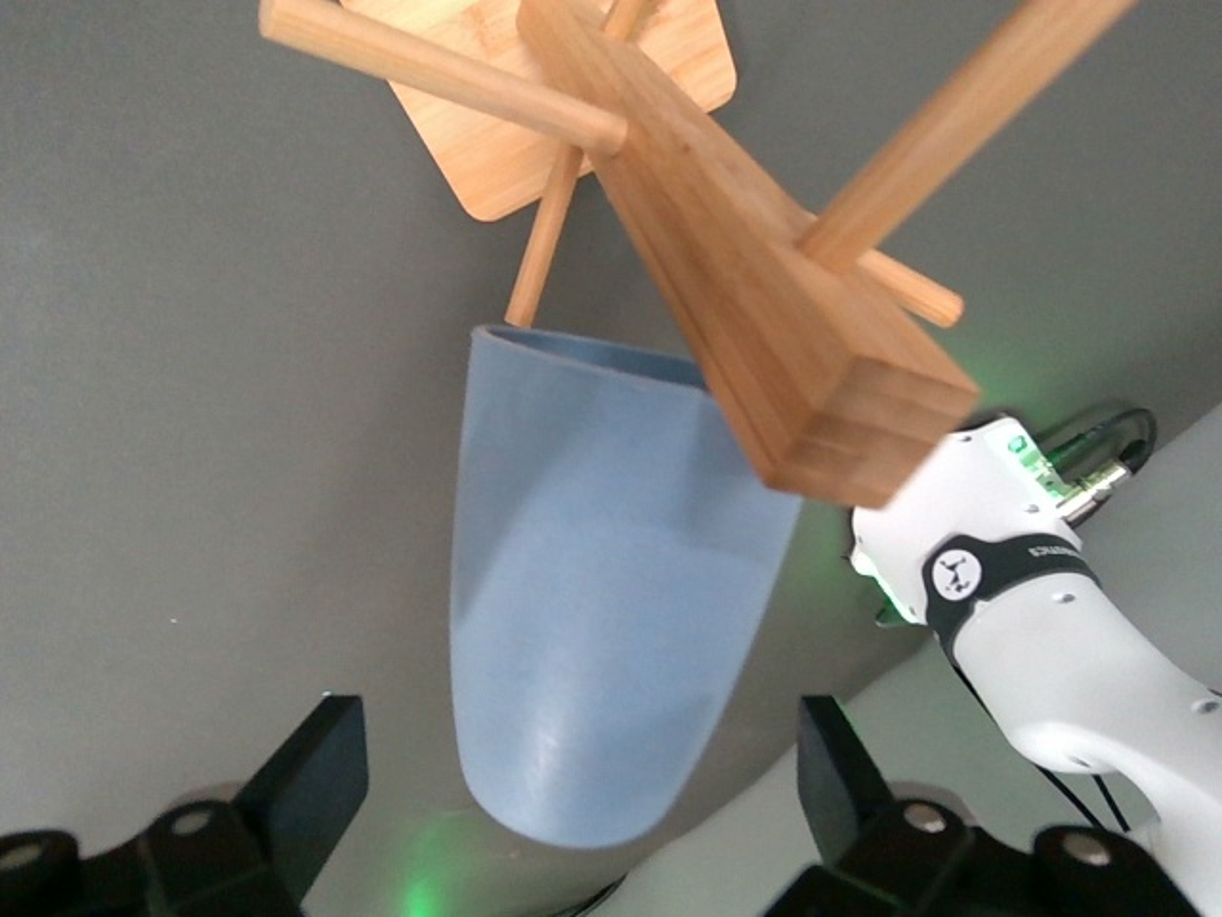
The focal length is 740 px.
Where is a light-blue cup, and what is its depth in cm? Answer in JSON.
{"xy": [621, 539], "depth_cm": 13.6}
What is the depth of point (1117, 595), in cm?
70.8
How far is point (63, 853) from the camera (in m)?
0.099
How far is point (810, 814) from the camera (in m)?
0.139
